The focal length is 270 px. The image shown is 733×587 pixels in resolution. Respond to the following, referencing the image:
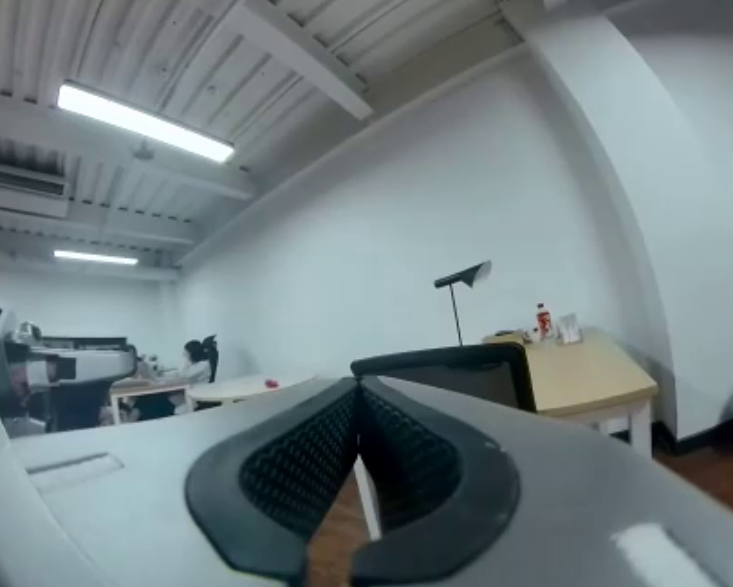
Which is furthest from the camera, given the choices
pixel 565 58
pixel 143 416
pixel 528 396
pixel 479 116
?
pixel 143 416

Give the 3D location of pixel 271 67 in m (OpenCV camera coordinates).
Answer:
(-0.748, -1.728, 1.600)

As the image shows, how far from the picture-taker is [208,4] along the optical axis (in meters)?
0.80

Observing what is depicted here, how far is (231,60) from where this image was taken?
1433 mm

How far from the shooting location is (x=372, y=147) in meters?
2.11

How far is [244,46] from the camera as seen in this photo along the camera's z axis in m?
1.34

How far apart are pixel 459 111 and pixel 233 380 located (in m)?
2.86

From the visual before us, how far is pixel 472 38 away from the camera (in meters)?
1.47

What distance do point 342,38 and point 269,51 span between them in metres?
0.62

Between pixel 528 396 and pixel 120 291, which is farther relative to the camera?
pixel 120 291

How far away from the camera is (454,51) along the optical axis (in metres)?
1.55

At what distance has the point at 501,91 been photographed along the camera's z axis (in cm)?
149.0

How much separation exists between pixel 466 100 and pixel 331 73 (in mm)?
1022

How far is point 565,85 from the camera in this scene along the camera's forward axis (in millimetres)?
1091

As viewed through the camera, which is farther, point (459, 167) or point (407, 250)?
point (407, 250)

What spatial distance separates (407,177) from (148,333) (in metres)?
5.50

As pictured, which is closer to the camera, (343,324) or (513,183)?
(513,183)

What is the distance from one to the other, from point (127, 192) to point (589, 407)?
4439 millimetres

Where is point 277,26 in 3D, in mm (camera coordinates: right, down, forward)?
(-532, -1544, 1084)

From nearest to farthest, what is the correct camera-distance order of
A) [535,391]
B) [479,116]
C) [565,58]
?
[535,391] → [565,58] → [479,116]

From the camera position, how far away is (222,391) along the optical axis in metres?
1.78

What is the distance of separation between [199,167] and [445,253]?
2.67 meters

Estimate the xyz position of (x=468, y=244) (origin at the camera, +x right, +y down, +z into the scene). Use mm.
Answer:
(688, -313, 1750)
